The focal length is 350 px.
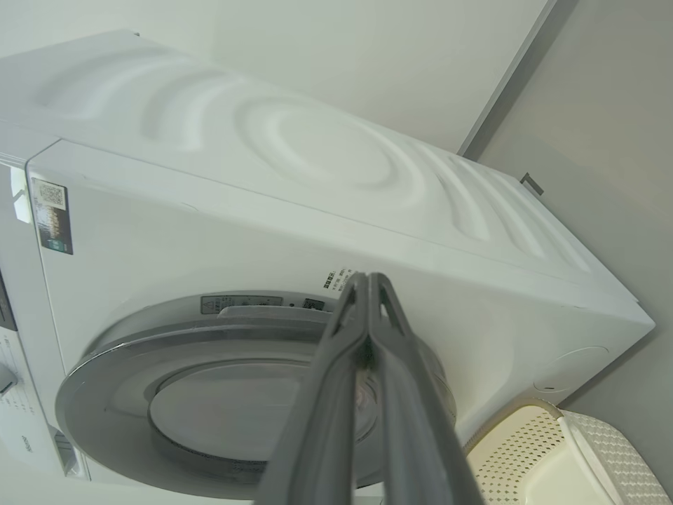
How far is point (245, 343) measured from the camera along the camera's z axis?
280 mm

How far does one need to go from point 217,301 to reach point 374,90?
582 millimetres

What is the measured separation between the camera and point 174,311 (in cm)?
29.7

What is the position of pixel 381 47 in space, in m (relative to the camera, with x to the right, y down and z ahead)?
(0.086, -0.399, 0.657)

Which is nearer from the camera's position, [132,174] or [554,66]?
[132,174]

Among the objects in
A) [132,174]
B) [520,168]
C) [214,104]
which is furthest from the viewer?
[520,168]

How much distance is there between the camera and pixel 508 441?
440mm

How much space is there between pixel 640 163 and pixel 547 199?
0.606ft

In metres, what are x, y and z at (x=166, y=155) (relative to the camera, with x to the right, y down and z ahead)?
(-0.131, -0.075, 0.268)

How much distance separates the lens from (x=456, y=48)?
653 mm

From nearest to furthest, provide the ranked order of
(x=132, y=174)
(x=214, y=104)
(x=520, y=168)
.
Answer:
1. (x=132, y=174)
2. (x=214, y=104)
3. (x=520, y=168)

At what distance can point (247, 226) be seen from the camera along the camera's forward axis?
0.258m

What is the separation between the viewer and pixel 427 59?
0.668 m

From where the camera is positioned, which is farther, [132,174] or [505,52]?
[505,52]

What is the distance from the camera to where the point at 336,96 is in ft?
2.329

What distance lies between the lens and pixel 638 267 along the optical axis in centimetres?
46.8

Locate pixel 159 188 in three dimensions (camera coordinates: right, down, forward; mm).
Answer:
(-122, -44, 241)

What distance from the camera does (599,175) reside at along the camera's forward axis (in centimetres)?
58.4

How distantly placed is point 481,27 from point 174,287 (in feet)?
2.305

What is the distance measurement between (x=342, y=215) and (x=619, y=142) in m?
0.581

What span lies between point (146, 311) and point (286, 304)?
0.120 metres

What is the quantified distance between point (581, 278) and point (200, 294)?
0.436 meters

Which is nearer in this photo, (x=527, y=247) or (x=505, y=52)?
(x=527, y=247)
